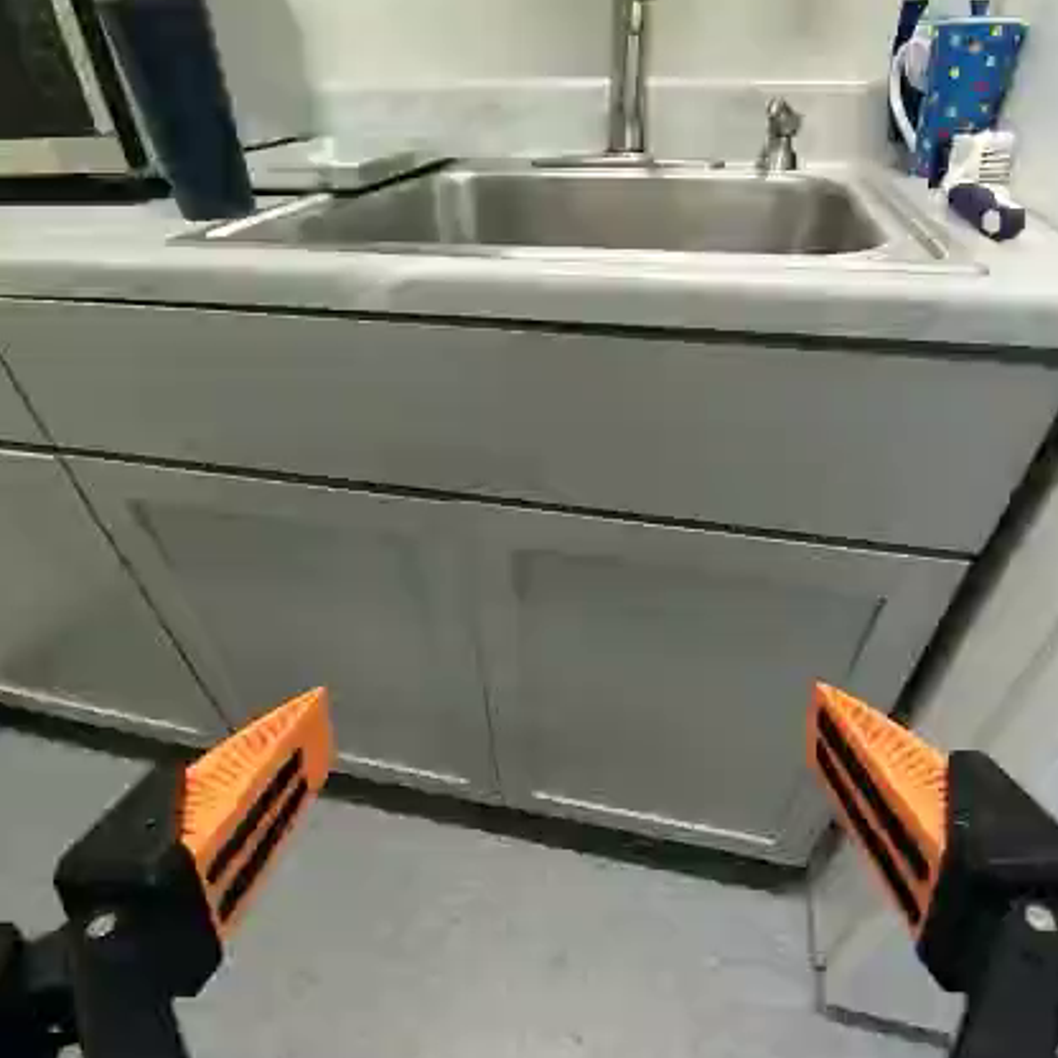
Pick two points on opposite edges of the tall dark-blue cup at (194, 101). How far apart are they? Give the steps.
Physical size ≈ 8.2 cm
Endpoints: (138, 116), (226, 94)
Apparent size = √((226 - 138)² + (116 - 94)²) = 91 px
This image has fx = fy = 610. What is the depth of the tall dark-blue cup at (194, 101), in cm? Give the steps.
Depth = focal length × physical size / apparent size = 610 × 8.2 / 91 = 55.0 cm
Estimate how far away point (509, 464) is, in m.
0.531
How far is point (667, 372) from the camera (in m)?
0.448
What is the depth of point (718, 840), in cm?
86.0
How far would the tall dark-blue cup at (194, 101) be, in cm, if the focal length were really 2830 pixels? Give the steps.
Depth = focal length × physical size / apparent size = 2830 × 8.2 / 91 = 255.0 cm
